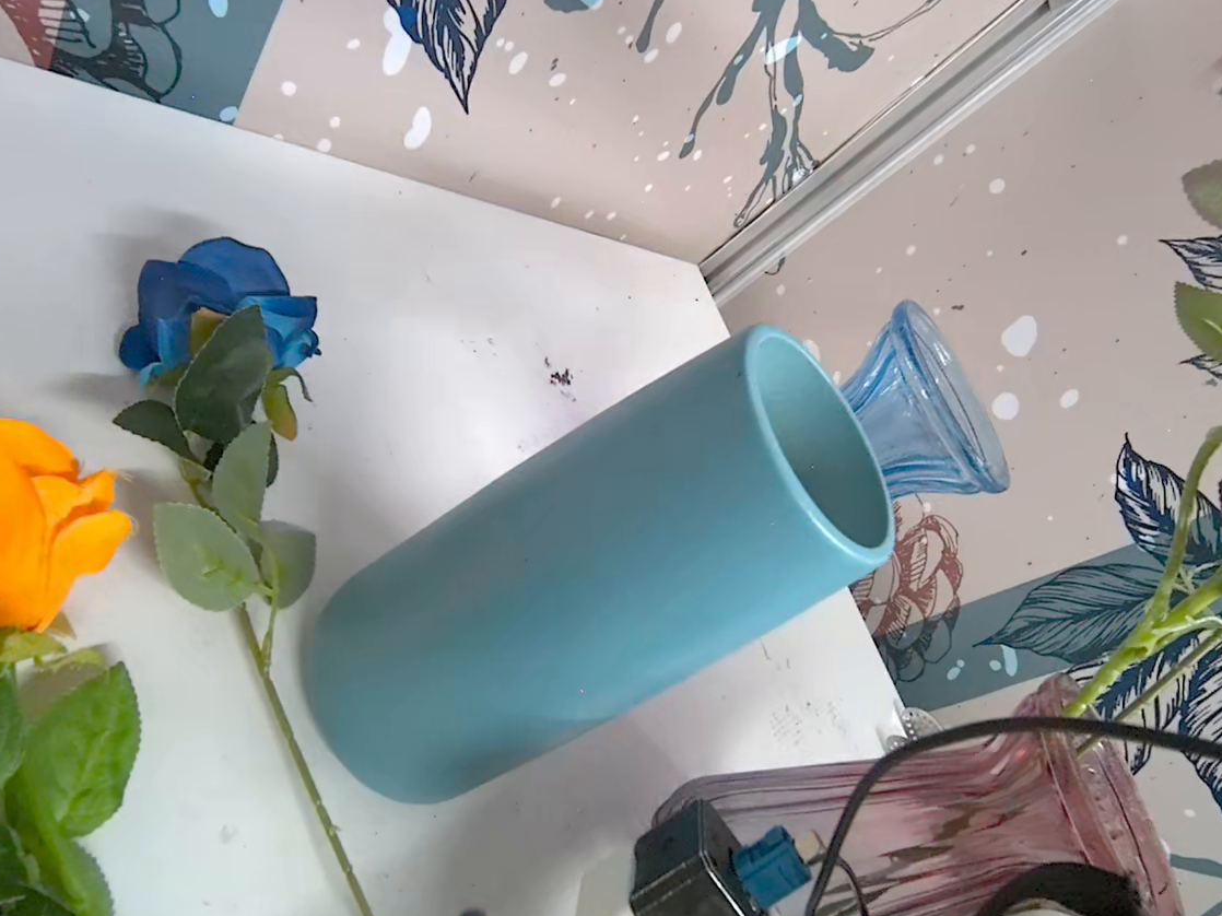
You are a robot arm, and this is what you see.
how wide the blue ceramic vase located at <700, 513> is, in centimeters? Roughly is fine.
~8 cm

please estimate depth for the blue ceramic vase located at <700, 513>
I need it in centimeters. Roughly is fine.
~19 cm

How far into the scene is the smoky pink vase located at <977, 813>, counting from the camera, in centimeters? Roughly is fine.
~30 cm

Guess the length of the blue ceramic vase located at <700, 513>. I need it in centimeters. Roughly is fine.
~22 cm

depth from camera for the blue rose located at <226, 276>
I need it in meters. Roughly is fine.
~0.29 m

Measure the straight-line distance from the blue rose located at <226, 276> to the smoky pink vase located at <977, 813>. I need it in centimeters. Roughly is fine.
~36 cm

